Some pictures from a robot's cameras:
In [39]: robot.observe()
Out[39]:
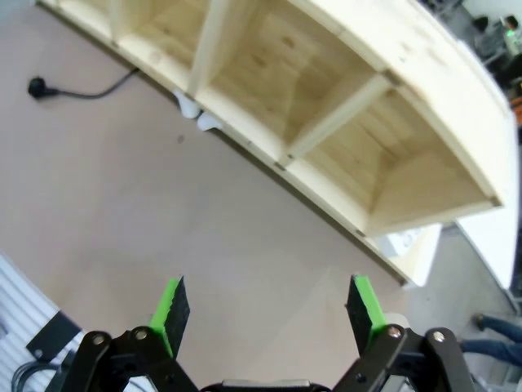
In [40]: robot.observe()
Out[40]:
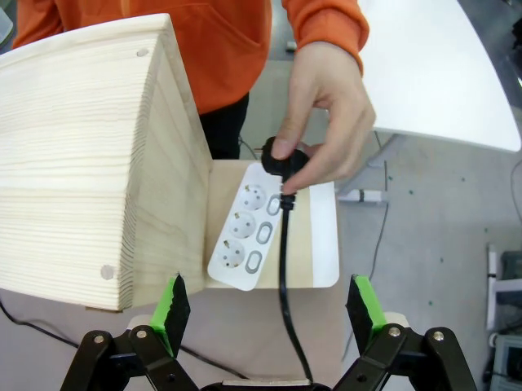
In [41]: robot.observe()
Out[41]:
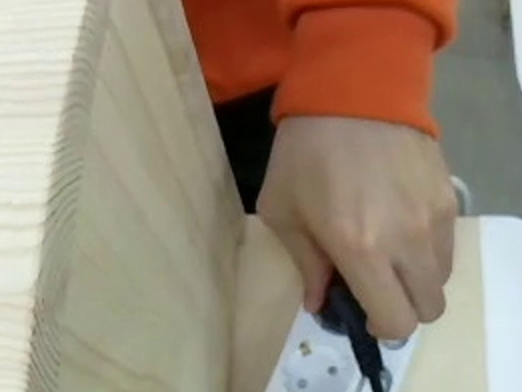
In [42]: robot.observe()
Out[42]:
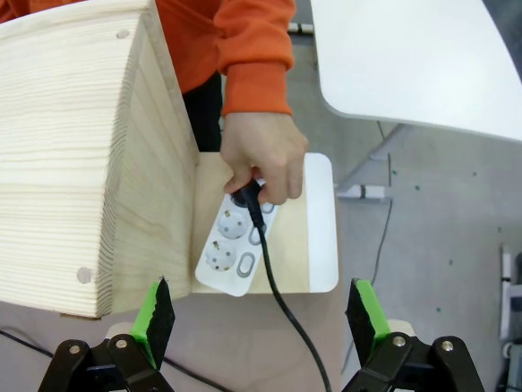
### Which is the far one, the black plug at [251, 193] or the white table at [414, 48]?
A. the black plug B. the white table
B

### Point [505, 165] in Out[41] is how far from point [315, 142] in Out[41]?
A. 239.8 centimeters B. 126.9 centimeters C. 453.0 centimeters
B

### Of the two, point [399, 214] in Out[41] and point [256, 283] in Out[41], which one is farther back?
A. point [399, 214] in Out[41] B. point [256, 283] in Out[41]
B

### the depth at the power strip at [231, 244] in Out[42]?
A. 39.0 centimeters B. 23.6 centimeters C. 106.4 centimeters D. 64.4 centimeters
A

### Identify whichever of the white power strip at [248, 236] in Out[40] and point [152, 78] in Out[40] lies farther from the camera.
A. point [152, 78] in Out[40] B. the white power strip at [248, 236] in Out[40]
B

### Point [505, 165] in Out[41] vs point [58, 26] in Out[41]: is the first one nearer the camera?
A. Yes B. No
B

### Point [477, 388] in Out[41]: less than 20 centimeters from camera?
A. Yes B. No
B

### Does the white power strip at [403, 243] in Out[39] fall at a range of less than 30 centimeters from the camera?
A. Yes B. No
B

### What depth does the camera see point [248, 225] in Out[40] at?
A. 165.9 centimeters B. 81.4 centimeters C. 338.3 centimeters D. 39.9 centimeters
D

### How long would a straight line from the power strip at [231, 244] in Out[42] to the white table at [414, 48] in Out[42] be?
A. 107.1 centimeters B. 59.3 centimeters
B

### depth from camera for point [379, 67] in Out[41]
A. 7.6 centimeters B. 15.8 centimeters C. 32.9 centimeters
C

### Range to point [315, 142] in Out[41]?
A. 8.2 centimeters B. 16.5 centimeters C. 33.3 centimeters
C

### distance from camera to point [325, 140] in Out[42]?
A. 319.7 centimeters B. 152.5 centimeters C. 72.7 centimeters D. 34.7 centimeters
B

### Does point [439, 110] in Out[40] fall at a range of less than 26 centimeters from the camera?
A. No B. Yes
A

